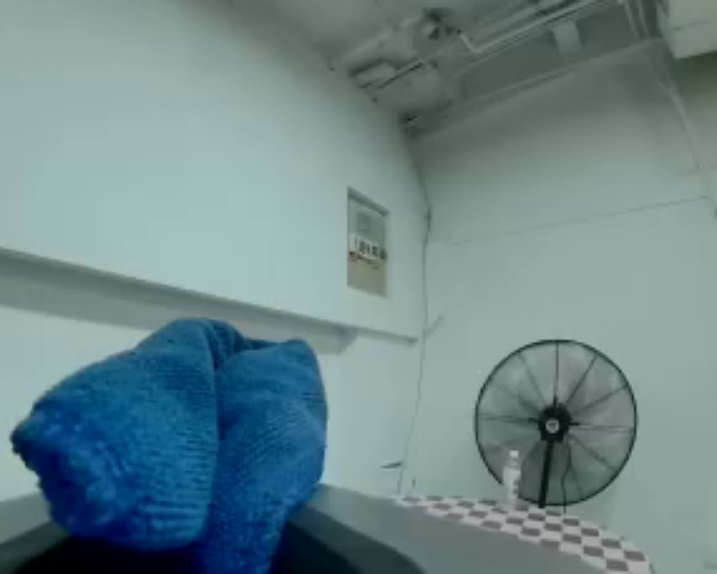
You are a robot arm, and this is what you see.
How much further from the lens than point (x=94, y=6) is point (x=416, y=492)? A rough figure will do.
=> Looks like 1.5 m.
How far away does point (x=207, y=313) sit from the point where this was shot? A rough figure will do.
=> Somewhere near 1.4 m.
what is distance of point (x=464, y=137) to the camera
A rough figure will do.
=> Maybe 2.7 m.
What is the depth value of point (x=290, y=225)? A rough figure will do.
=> It's 1.7 m away.
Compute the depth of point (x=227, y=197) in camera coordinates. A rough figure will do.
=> Somewhere near 1.4 m.
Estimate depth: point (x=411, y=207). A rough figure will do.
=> Its depth is about 2.7 m.
